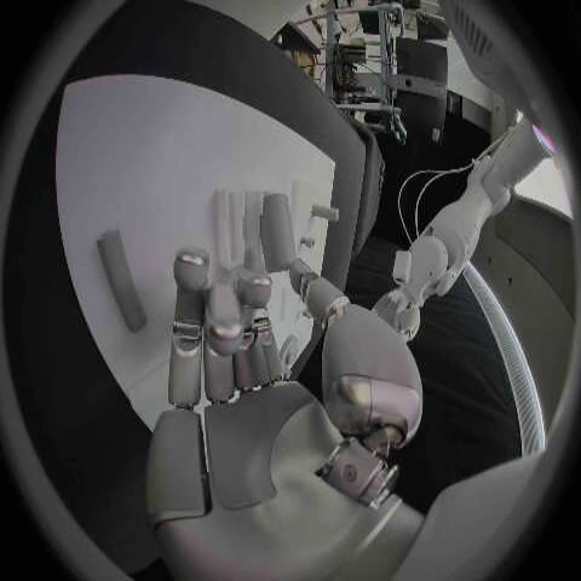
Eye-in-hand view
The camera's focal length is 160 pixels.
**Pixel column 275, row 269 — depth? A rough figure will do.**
160mm

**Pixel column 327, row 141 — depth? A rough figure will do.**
247mm

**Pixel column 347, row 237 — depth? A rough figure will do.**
561mm

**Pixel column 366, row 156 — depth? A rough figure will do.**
733mm

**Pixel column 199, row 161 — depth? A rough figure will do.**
96mm

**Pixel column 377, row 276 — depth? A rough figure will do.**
1659mm

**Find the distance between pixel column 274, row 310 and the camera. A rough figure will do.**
242mm

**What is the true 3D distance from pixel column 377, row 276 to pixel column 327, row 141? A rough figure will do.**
1698mm

